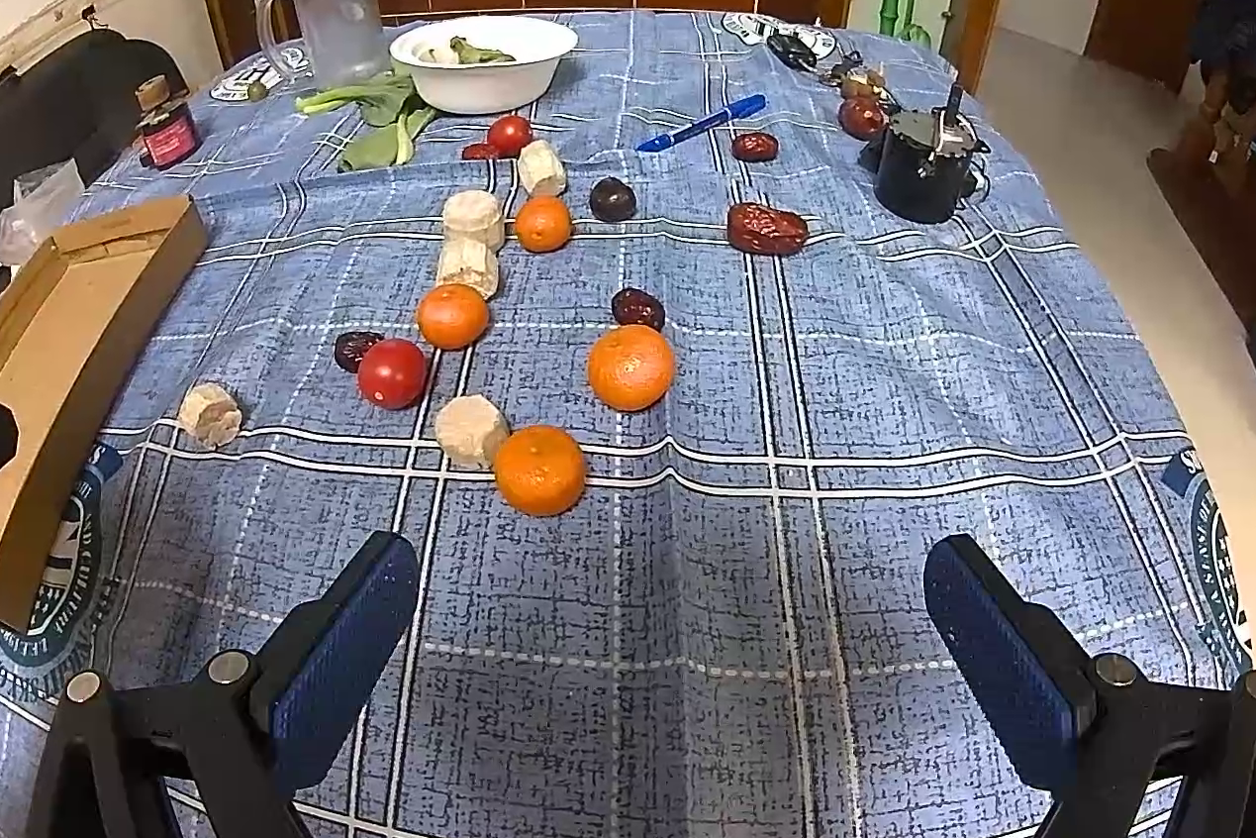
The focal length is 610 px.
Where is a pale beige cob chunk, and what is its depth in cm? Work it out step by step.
Location: (471, 432)
Edge pixels: (452, 462), (486, 399)
Size in pixels = sqrt((486 - 452)^2 + (462 - 399)^2) = 72 px
Real size: about 2.9 cm
Distance = focal length * real size / size in pixels = 610 * 2.9 / 72 = 24.6 cm
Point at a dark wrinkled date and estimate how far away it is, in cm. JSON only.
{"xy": [354, 351], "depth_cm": 25.7}
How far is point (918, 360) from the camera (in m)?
0.277
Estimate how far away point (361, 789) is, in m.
0.142
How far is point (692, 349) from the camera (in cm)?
28.1
